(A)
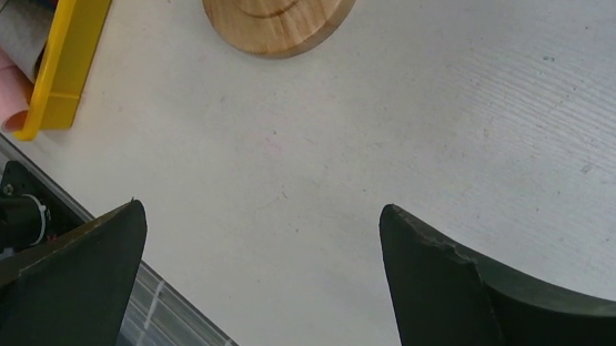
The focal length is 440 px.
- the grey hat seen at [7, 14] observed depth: 43.2 cm.
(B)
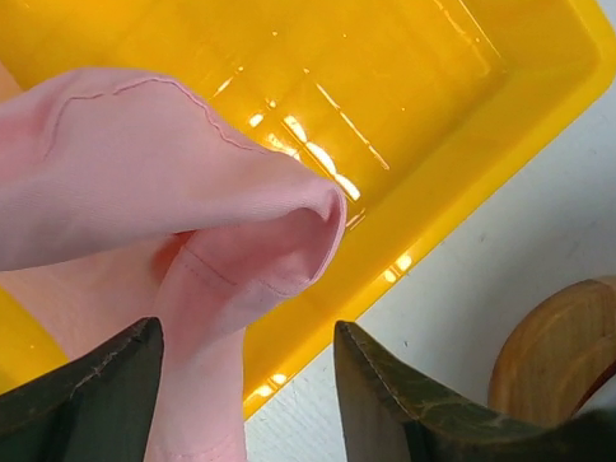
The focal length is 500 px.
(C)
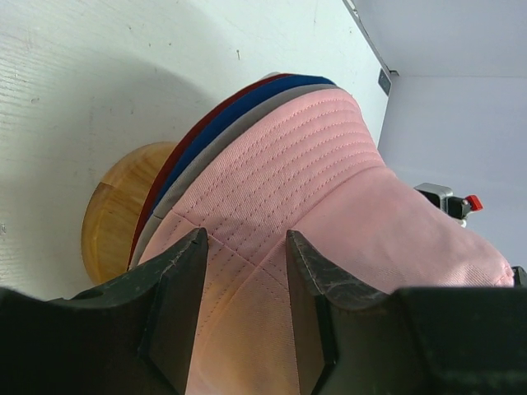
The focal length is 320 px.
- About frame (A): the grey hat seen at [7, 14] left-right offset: Left 26.9 cm.
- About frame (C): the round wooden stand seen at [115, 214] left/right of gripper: Left.
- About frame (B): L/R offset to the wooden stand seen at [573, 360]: Right 20.3 cm.
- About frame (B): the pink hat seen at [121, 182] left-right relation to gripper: Left.
